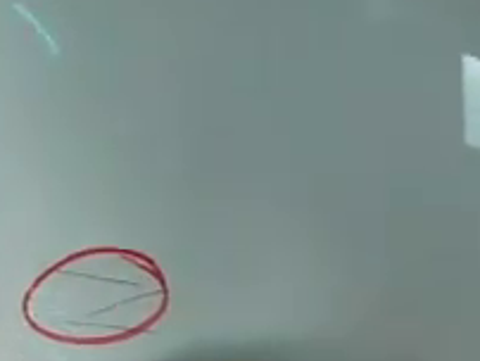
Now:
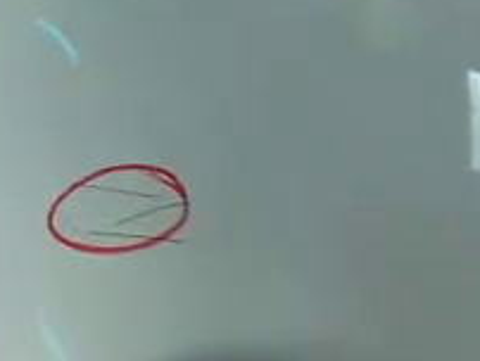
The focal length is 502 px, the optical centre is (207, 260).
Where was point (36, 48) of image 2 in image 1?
[21, 86]
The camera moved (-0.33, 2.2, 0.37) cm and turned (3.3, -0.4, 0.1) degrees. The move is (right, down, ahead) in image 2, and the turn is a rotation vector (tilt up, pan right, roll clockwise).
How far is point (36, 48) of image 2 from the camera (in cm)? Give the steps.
In image 1: (21, 86)
Lens distortion: too large to triangulate
Depth by eye ≈ 14.9 cm
